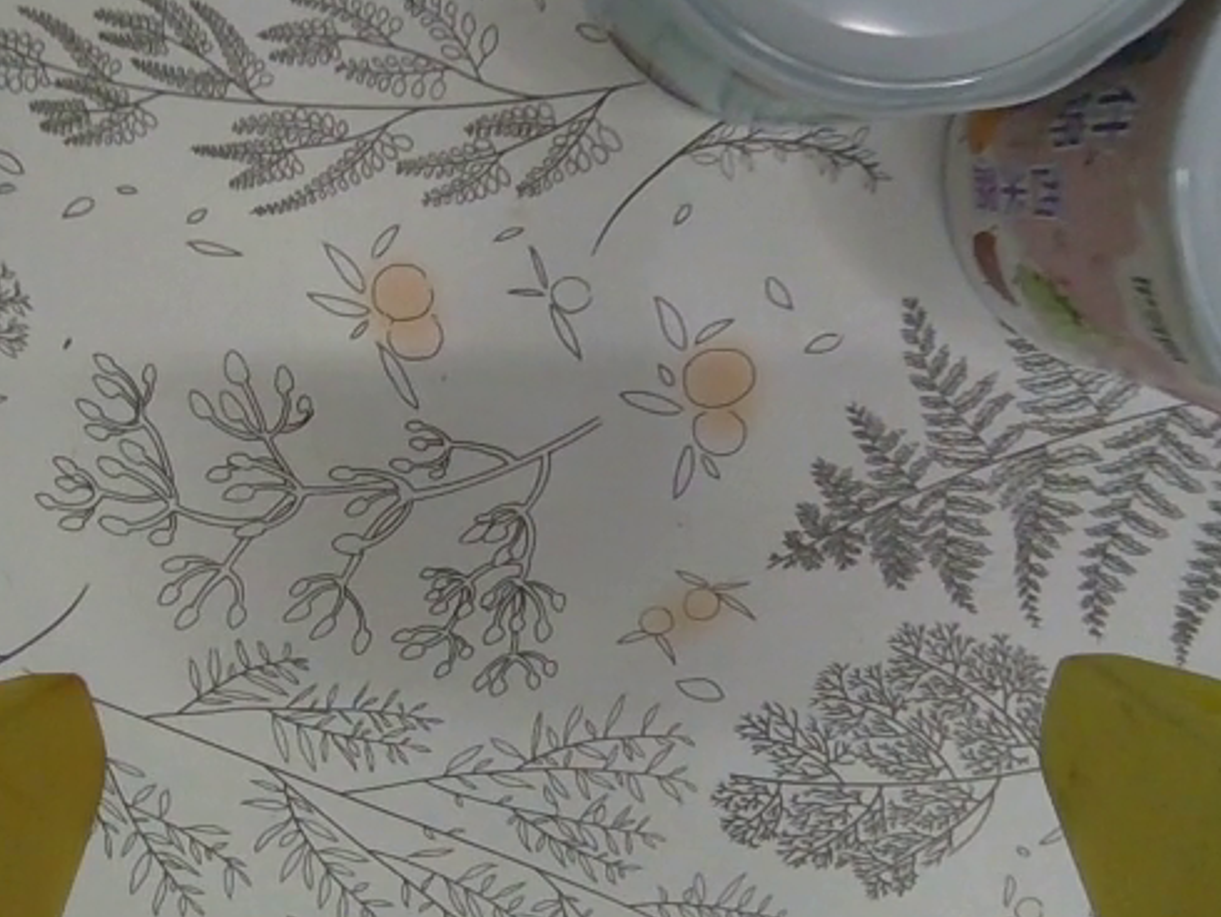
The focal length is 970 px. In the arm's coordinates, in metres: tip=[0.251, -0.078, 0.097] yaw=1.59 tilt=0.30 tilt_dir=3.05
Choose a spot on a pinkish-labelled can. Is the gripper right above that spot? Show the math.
Pinkish-labelled can: pixel (1217, 208)
Going straight down, the gripper lands at: (549, 477)
Error right in the picture ≈ 0.075 m
Error up in the picture ≈ 0.048 m
Picture right, in the arm's axes = (cos(yaw), sin(yaw)) = (cos(1.59), sin(1.59)) = (-0.019, 1.000)
Picture up, in the arm's axes = (-sin(yaw), cos(yaw)) = (-1.000, -0.019)
Move = error right · picture right + error up · picture up = 0.075 · (-0.019, 1.000) + 0.048 · (-1.000, -0.019) = (-0.049, 0.074) m
Goal = tip + move = (0.251, -0.078) + (-0.049, 0.074) = (0.202, -0.004) m
Distance to move = √((-0.049)² + 0.074²) = 0.089 m
Lined up (within 0.02 m)? 0.089 ≥ 0.02, so no
